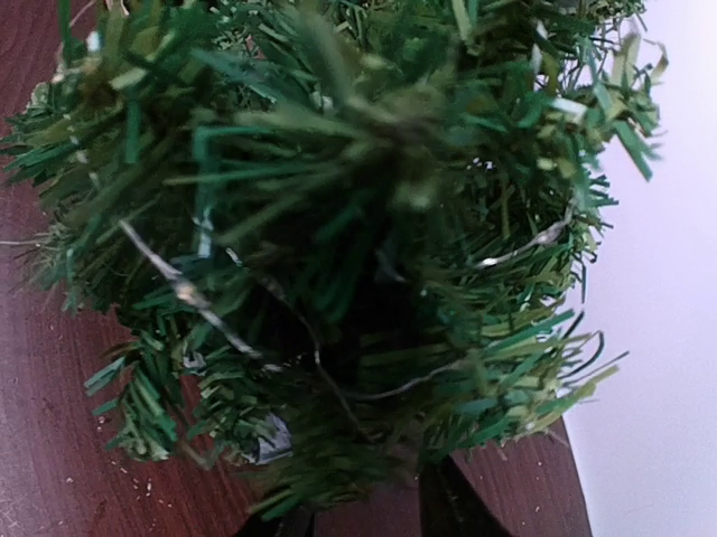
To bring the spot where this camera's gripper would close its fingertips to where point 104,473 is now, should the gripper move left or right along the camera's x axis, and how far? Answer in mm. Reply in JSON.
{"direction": "left", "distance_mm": 154}

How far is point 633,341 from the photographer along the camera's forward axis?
1.383 ft

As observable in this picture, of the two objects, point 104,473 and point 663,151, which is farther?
point 663,151

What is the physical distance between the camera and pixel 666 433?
37.5 cm

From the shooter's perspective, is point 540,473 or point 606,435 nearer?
point 540,473

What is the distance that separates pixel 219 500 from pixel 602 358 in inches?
19.75

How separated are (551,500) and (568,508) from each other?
0.177ft

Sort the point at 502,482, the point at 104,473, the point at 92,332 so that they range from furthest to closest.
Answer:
1. the point at 502,482
2. the point at 92,332
3. the point at 104,473

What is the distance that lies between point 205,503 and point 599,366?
0.512 metres

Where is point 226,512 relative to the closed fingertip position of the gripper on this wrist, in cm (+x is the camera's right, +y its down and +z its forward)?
(-8.9, 10.3, 10.4)

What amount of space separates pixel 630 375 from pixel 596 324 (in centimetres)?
9.0

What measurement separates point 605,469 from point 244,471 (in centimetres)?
52.8

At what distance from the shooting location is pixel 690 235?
1.172 ft

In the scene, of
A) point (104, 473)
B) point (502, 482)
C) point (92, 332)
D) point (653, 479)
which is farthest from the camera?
point (653, 479)

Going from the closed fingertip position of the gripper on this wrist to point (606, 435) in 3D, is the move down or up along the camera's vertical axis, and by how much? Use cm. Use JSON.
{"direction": "down", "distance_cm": 19.7}

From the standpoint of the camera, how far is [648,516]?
37.5 centimetres

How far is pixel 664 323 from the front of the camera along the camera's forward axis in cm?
38.7

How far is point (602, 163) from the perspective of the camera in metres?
0.442

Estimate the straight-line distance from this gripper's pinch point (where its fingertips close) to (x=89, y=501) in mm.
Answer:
189

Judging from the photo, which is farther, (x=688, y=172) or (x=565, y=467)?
(x=565, y=467)

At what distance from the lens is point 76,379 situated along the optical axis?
0.577 ft

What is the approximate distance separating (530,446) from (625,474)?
20.7 centimetres

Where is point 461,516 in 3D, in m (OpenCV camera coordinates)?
(0.019, 0.049, 0.062)

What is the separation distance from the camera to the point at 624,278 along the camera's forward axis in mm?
430

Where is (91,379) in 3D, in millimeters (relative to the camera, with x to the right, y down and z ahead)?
(-164, 68, 181)

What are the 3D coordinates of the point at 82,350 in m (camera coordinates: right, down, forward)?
(-0.173, 0.052, 0.185)

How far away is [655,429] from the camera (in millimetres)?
387
